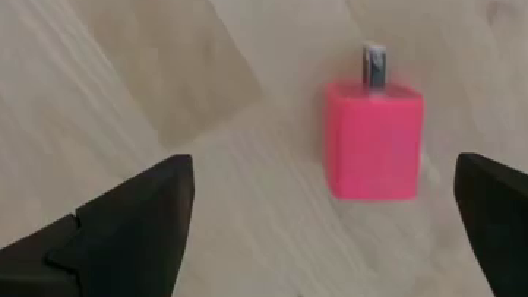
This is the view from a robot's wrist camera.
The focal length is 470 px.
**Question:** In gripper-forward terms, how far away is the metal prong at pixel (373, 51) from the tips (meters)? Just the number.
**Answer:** 0.078

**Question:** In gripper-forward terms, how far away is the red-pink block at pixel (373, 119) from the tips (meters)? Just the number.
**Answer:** 0.055

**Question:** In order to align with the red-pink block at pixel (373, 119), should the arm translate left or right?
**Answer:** right

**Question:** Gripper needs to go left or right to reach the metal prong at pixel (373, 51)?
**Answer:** right

